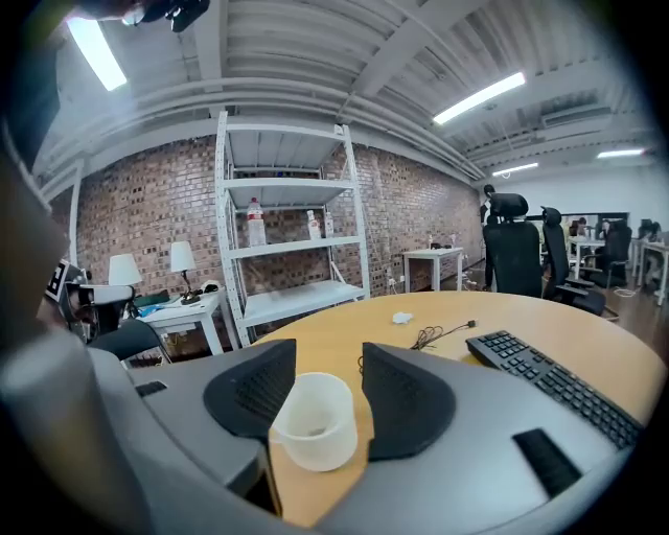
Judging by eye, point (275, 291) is 5.0ft from the camera.
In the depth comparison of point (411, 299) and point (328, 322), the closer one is point (328, 322).
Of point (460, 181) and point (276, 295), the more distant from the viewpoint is point (460, 181).
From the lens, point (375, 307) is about 1.8ft away.
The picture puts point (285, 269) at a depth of 5.1ft.
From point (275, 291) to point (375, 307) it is 4.0ft.
